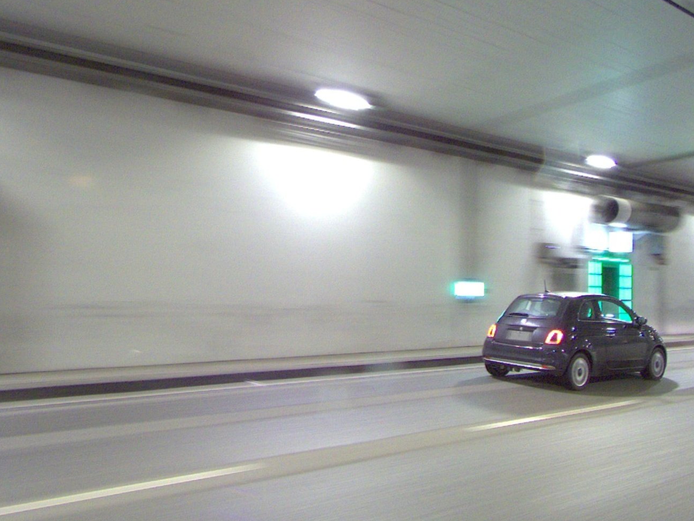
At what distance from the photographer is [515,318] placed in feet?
26.4

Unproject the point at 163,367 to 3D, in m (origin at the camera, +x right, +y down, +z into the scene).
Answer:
(-2.91, 1.63, 8.01)

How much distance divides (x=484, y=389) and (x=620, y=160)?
36.6 ft

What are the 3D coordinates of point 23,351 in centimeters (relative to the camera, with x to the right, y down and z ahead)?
(-478, 129, 726)

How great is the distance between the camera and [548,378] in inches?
318

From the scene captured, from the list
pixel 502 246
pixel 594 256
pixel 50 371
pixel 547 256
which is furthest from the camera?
pixel 594 256

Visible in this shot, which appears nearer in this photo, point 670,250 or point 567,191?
point 567,191

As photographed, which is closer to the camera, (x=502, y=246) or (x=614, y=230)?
(x=502, y=246)

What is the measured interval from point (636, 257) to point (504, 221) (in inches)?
257

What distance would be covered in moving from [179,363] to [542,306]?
18.9 ft

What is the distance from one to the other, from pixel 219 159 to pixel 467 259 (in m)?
6.57

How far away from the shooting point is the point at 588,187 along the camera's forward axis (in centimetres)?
1624

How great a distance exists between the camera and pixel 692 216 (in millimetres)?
20094

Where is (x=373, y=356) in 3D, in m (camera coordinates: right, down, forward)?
(0.49, 1.74, 9.96)

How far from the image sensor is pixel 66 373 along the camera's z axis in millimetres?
7194

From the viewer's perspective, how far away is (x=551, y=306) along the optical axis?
8.59m

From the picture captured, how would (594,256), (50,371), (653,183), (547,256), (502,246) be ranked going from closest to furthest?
1. (50,371)
2. (502,246)
3. (547,256)
4. (594,256)
5. (653,183)

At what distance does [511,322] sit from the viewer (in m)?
8.11

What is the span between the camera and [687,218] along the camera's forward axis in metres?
19.9

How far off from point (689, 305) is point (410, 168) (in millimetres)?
13489

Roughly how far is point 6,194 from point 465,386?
7.36 metres

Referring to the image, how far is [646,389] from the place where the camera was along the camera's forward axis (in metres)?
8.29

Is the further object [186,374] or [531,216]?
[531,216]
